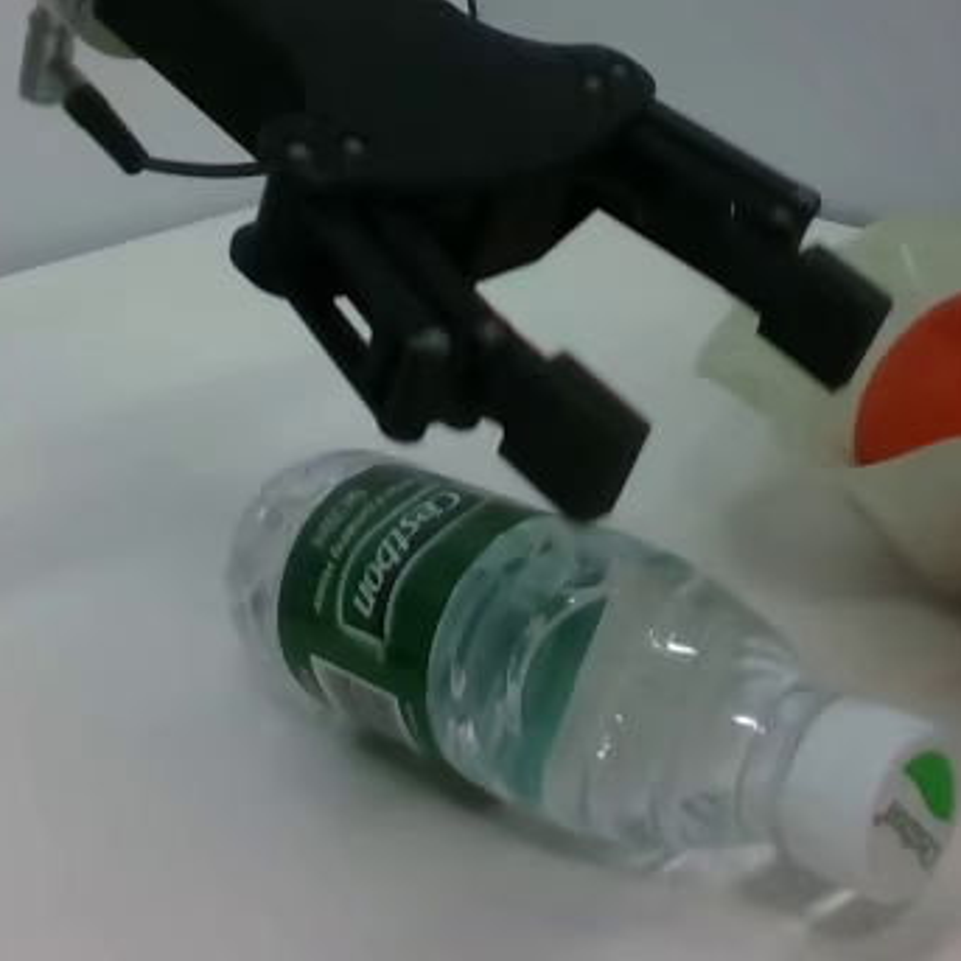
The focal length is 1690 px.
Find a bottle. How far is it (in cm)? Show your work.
Pixel: (556, 659)
Edges: (533, 811), (658, 551)
Apparent span = sqrt((658 - 533)^2 + (811 - 551)^2) = 288 px
Actual span ≈ 5.7 cm
Depth = focal length * actual span / apparent span = 1690 * 5.7 / 288 = 33.4 cm
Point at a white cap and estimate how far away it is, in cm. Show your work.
Pixel: (867, 805)
Edges: (834, 880), (908, 716)
Apparent span = sqrt((908 - 834)^2 + (880 - 716)^2) = 180 px
Actual span ≈ 3.1 cm
Depth = focal length * actual span / apparent span = 1690 * 3.1 / 180 = 29.1 cm
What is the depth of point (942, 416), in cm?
39.8
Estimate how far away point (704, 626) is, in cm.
32.5
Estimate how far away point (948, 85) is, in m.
0.64
